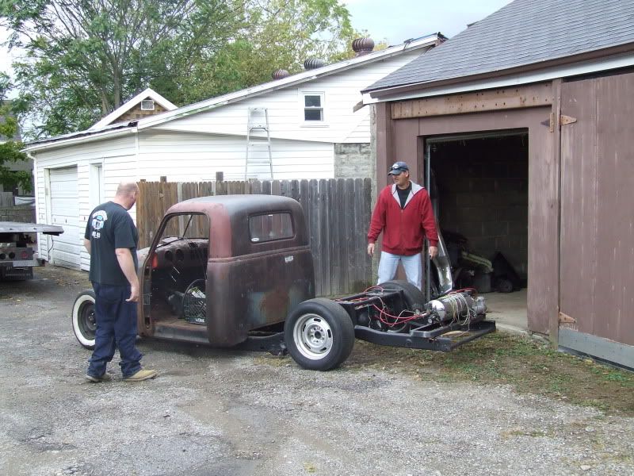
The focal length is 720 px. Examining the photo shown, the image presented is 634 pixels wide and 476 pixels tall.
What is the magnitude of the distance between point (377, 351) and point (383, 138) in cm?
302

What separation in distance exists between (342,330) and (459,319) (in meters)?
1.13

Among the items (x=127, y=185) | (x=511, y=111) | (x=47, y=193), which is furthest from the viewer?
(x=47, y=193)

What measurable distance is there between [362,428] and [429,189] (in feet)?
16.6

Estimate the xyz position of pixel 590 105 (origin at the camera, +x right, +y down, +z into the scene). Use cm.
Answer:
(257, -125, 679)

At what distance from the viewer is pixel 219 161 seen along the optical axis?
15039 millimetres

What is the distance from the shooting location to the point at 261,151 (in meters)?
15.6

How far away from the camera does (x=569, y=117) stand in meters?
7.02

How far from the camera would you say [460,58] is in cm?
880

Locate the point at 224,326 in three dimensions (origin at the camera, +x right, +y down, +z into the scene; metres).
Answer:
(-0.87, 0.84, 6.86)

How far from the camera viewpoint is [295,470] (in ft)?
15.0

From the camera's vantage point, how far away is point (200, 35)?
88.8ft

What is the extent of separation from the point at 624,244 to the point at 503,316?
9.17ft

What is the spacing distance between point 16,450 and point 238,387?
1981mm

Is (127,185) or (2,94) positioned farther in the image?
(2,94)

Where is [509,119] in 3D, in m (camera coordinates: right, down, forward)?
(2.10, -1.29, 7.88)

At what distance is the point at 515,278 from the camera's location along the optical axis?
1162cm

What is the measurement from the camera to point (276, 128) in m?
15.7

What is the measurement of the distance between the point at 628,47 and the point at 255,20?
106ft

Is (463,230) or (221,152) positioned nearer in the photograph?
(463,230)

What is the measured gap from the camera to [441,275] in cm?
960

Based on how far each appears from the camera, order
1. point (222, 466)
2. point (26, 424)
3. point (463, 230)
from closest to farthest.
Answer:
point (222, 466) < point (26, 424) < point (463, 230)

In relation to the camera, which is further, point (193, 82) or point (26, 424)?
point (193, 82)
